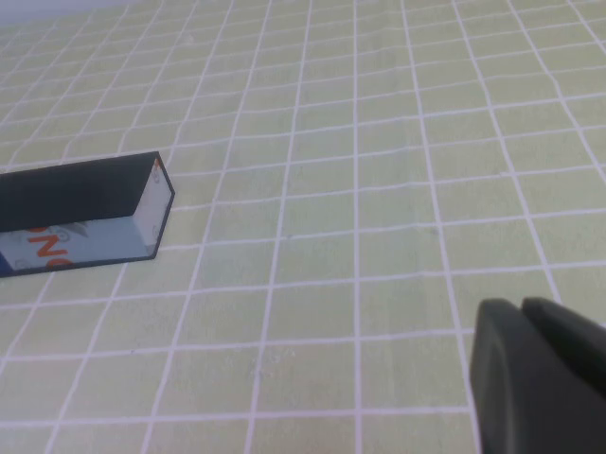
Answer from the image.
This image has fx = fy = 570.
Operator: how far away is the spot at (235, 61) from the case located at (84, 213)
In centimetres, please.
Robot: 31.3 centimetres
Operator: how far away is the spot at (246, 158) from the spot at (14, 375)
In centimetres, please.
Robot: 22.3 centimetres
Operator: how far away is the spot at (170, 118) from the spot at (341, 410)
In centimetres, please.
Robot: 34.9 centimetres
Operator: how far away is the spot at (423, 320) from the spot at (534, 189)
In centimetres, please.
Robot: 12.8 centimetres
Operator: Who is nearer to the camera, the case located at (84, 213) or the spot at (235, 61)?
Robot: the case located at (84, 213)
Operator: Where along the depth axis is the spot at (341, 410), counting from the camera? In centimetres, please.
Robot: 26.6 centimetres
